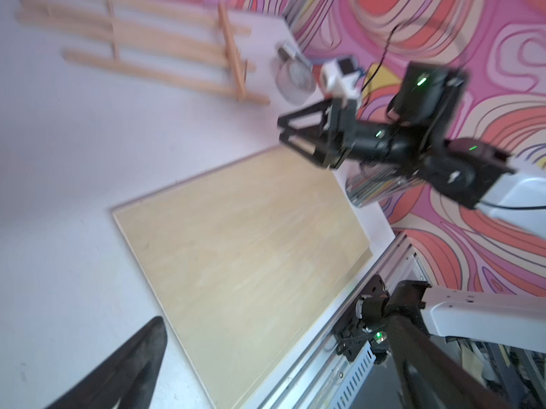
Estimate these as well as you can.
The spot at pixel (x=409, y=152) closer than the spot at pixel (x=215, y=106)? True or false?
true
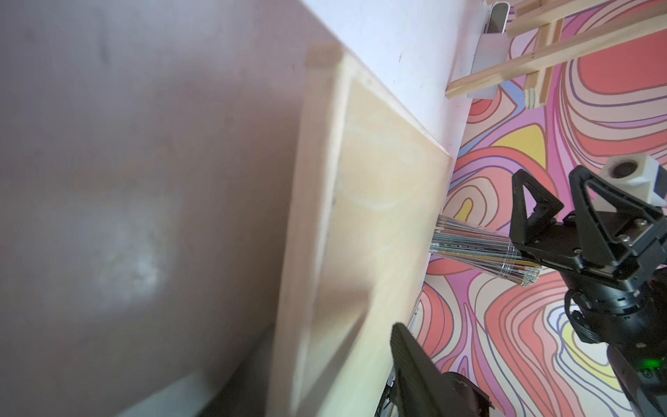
The spot at pixel (x=380, y=37) closer than the spot at pixel (x=495, y=383)? True or false?
true
